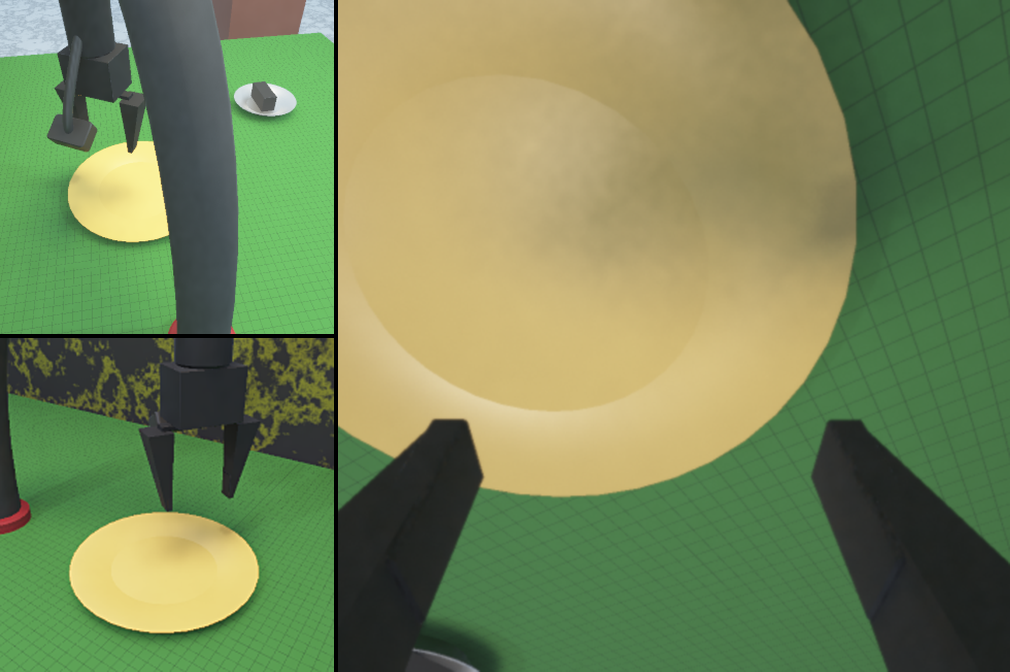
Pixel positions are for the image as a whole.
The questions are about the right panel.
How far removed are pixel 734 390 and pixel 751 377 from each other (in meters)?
0.011

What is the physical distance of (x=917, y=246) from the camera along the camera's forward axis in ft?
0.592

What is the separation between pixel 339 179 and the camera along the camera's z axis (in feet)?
0.495

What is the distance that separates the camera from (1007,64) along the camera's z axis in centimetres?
14.6

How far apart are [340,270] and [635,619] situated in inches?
12.91

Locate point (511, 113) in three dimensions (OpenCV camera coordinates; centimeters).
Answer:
(-5.5, -7.5, 14.3)

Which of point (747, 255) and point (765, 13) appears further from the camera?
point (747, 255)

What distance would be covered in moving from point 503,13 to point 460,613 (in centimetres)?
39.8

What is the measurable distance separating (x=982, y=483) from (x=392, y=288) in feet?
1.094

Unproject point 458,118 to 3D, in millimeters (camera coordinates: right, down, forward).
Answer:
(-73, -74, 143)

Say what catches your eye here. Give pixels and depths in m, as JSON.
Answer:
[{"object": "plate", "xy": [530, 222], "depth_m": 0.163}]

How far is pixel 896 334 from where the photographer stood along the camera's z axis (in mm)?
203

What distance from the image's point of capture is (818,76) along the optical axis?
0.133 meters

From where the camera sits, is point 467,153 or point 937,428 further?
point 937,428

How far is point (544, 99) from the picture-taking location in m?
0.141

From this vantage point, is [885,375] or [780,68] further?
[885,375]

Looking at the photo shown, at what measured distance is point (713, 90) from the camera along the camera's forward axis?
0.137 meters

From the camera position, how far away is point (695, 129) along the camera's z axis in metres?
0.145
